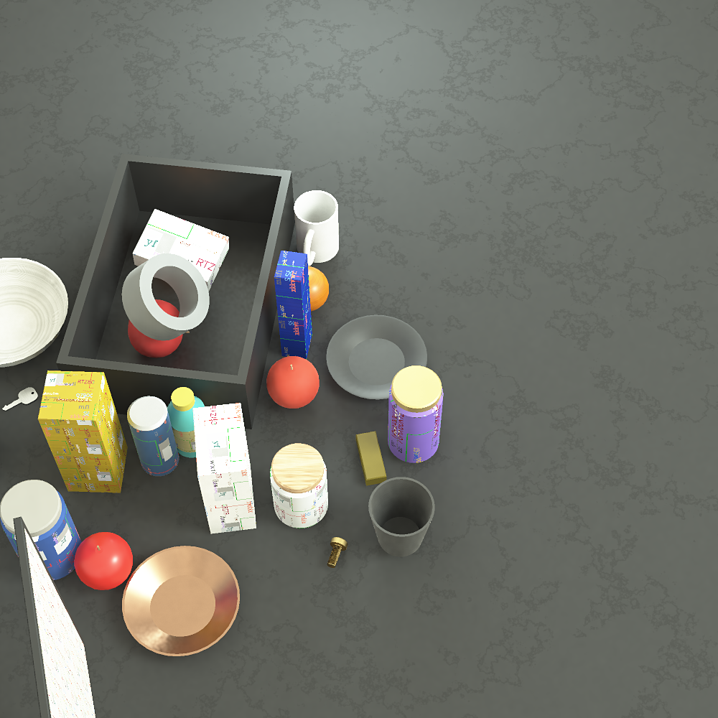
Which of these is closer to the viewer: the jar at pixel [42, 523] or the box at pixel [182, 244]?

The nearer one is the jar.

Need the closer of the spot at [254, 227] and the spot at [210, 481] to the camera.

The spot at [210, 481] is closer.

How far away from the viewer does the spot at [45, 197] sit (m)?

Approximately 2.07 meters.

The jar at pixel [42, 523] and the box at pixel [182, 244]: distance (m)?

Best guess: 0.49 meters.

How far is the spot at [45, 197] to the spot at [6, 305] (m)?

Around 0.22 meters.

